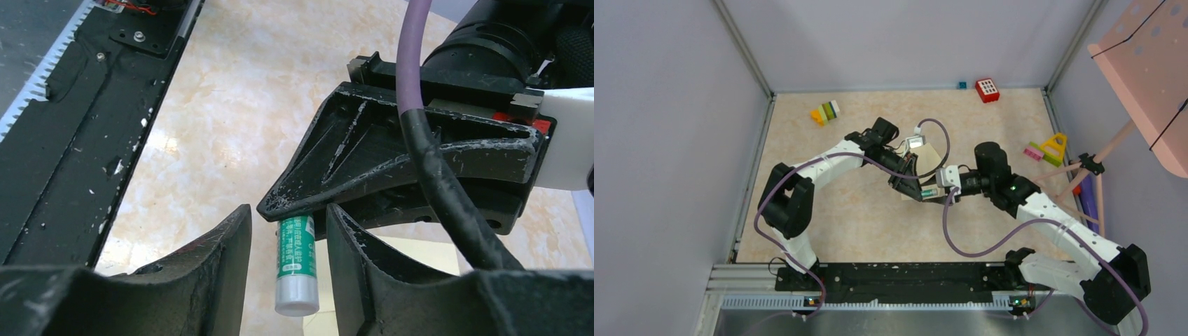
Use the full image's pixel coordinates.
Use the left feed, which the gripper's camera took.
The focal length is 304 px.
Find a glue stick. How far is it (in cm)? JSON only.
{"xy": [297, 261], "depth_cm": 13.6}
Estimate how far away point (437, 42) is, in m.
0.61
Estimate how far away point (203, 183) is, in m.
0.35
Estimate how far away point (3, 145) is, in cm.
29.6
